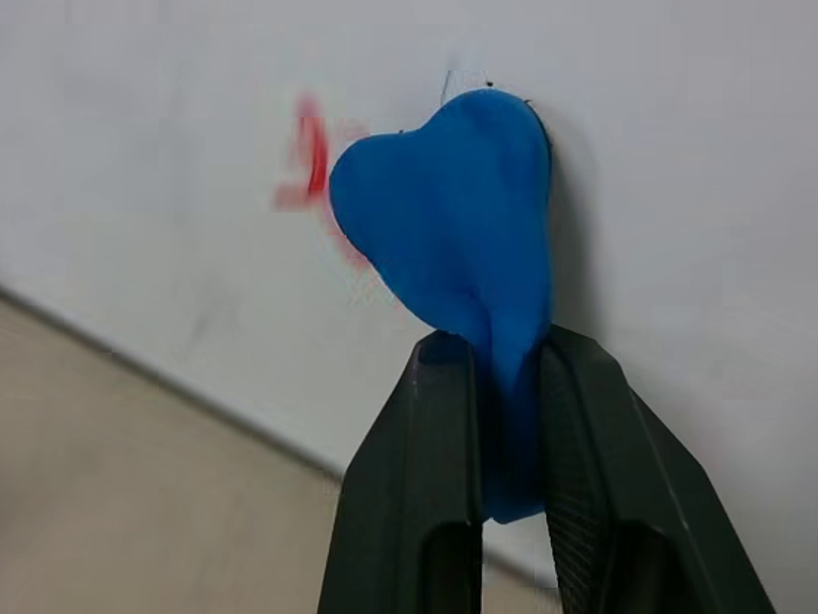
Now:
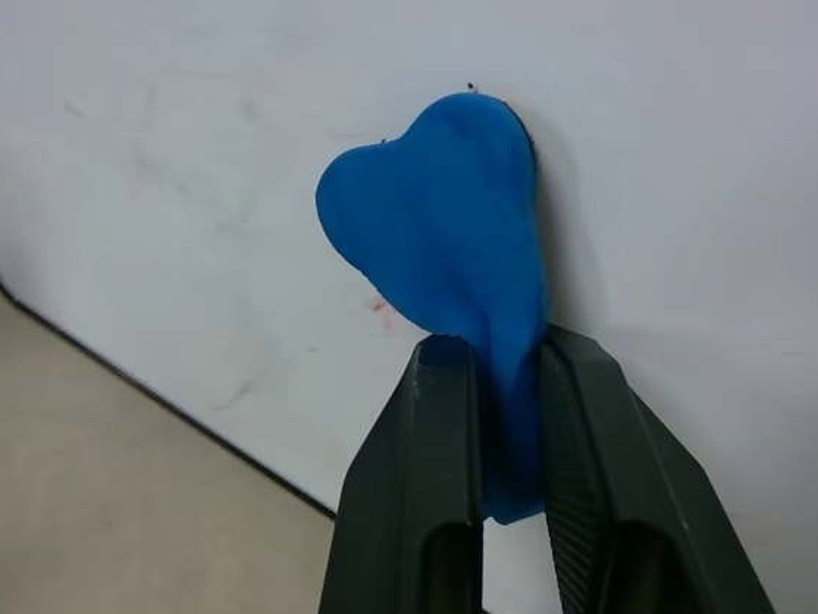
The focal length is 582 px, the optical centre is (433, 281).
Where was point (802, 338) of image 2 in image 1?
[758, 108]
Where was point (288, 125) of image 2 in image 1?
out of view
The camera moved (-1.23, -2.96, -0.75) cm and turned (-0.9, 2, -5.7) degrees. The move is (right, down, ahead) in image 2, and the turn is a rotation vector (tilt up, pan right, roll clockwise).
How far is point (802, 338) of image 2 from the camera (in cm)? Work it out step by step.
Same point in image 1: (758, 108)
Lens distortion: small
Without the rotation = (758, 108) rotated by (0.9, -2, 5.7) degrees = (749, 133)
Shift in y = 133 - 338 = -205 px
Pixels from centre = 133 - 281 = -148 px
Depth = (focal length * move down - pixels from centre * move ahead) / shift = (582 * (-2.96) - (-148) * (-0.75)) / (-205) = (-1722.72 - 111) / (-205) = -1833.72 / (-205) = 8.9 cm
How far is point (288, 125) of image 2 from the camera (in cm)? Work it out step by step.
Same point in image 1: out of view, so can't triangulate
Depth by eye ≈ 11.2 cm
